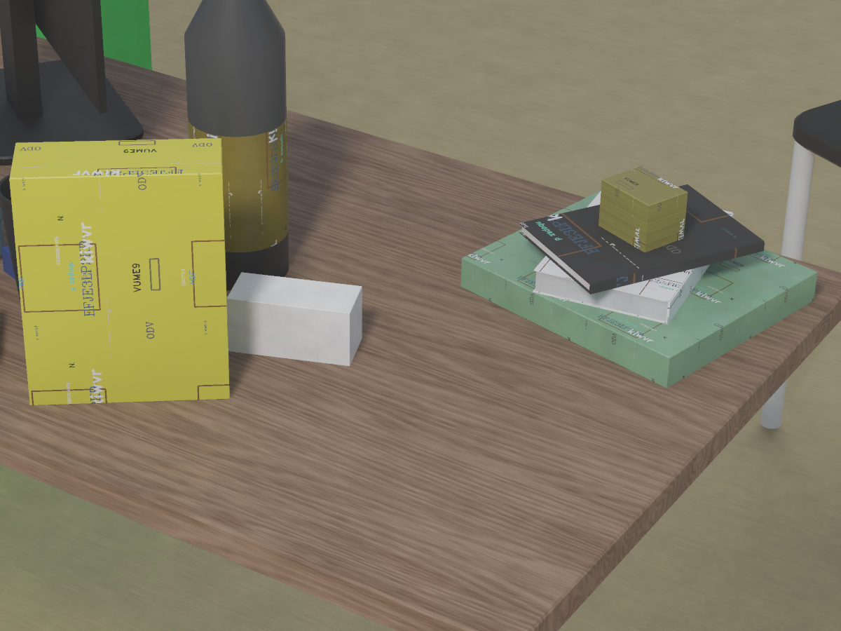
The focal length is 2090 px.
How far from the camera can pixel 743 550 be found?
2633 mm

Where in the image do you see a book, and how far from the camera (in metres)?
(626,263), 1.830 metres

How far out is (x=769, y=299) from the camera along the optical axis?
1846 mm

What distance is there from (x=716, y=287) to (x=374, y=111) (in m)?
1.934

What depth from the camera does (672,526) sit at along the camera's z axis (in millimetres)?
2674

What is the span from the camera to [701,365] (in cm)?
180.1

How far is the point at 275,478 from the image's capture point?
1649 mm

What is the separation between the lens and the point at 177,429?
5.599 feet

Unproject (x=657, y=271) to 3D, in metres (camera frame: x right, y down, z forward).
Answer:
(0.207, -0.038, 1.826)

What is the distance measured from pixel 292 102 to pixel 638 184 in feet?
6.475

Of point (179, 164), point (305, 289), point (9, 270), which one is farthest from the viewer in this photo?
point (9, 270)

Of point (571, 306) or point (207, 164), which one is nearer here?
point (207, 164)

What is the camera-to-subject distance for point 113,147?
5.496 feet

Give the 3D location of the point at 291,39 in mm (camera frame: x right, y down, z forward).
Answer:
(-247, -529, 4009)

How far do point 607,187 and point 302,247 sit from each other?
306 millimetres

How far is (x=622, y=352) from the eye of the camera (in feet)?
5.890

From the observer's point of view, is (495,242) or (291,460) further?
(495,242)

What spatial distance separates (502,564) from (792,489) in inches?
49.89
